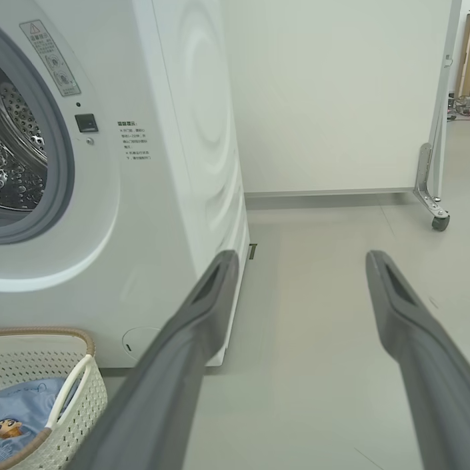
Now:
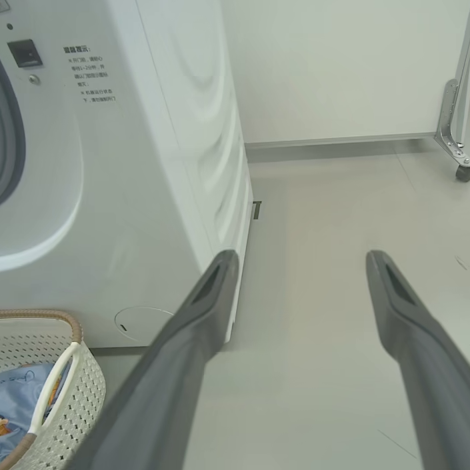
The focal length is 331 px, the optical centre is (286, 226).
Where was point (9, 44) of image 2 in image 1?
[76, 116]
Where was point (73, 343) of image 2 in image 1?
[87, 355]
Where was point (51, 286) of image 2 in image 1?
[72, 306]
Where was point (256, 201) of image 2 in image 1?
[252, 243]
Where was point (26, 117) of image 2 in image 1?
[78, 167]
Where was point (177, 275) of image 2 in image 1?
[181, 298]
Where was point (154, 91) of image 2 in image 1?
[177, 152]
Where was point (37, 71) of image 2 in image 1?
[93, 135]
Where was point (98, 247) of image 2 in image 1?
[118, 272]
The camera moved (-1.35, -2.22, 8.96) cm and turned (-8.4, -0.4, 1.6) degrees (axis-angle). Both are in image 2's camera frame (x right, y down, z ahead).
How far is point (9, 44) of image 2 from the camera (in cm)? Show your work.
Same point in image 1: (76, 116)
Lens distortion: too large to triangulate
Estimated depth ≈ 26.2 cm
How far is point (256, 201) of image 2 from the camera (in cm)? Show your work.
Same point in image 1: (252, 243)
Lens distortion: small
With the camera's turn undone = (252, 243) rotated by (8.4, 0.4, -1.6) degrees = (254, 195)
Disparity in y = 195 − 201 = -6 px, too small to triangulate
Estimated depth ≈ 88.5 cm
